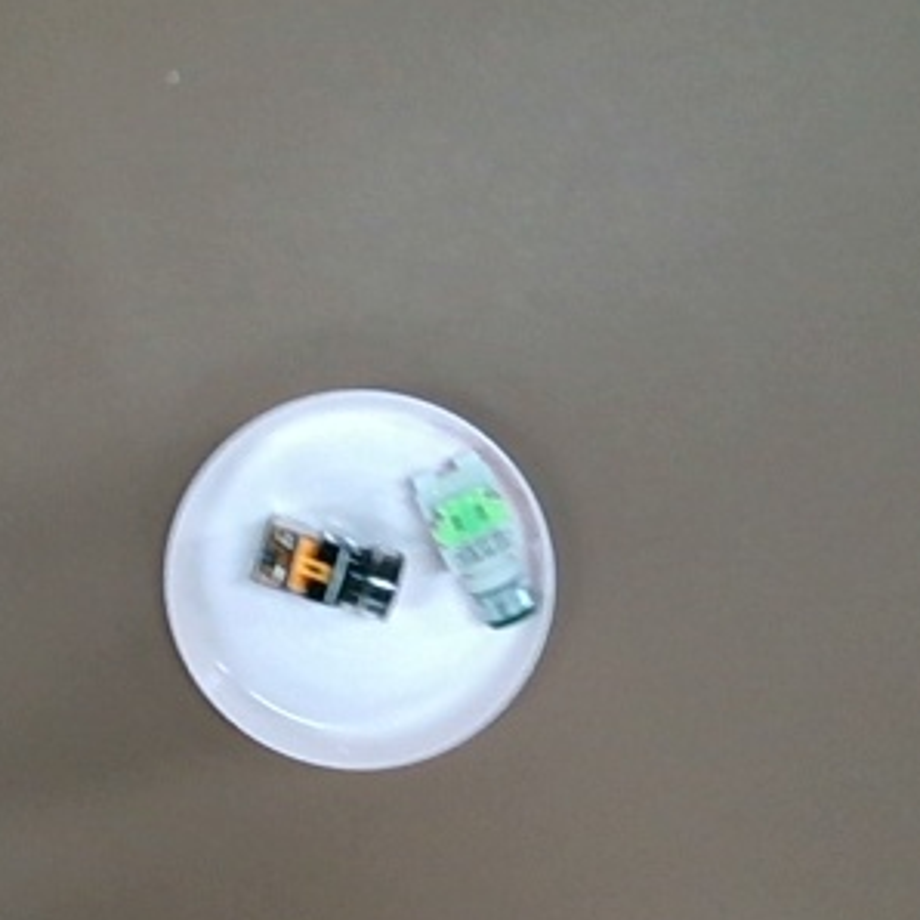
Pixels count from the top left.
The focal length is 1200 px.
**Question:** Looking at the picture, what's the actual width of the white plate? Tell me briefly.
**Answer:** I'd say 18.6 centimeters.

